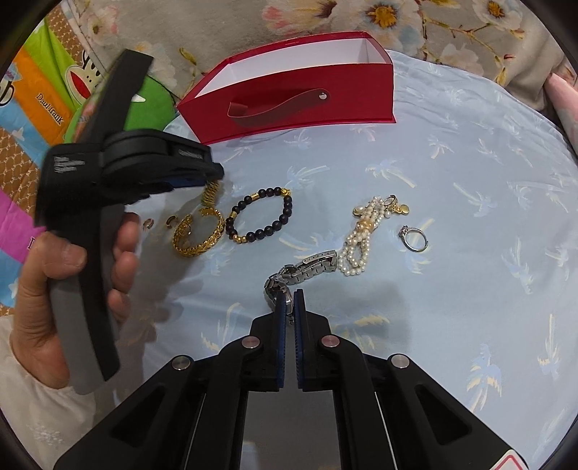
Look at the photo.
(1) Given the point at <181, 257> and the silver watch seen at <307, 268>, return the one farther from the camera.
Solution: the point at <181, 257>
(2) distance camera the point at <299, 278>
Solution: 157 mm
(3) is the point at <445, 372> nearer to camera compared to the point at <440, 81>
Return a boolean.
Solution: true
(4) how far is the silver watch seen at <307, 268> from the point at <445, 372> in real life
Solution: 121 mm
